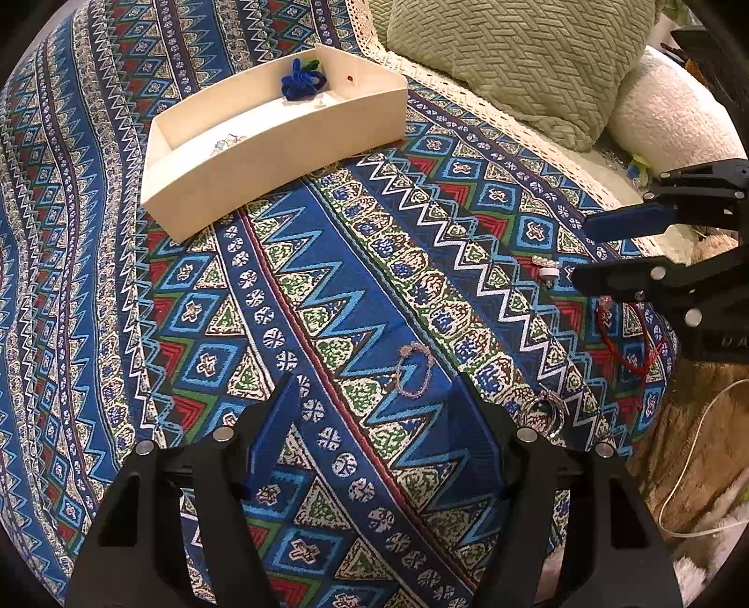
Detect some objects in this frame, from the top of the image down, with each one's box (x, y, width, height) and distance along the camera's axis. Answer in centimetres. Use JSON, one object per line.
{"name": "white box", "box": [141, 44, 267, 198], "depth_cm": 22.1}
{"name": "blue velvet scrunchie", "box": [281, 58, 46, 43], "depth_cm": 23.0}
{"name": "silver jewelry", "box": [500, 385, 69, 54], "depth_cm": 11.6}

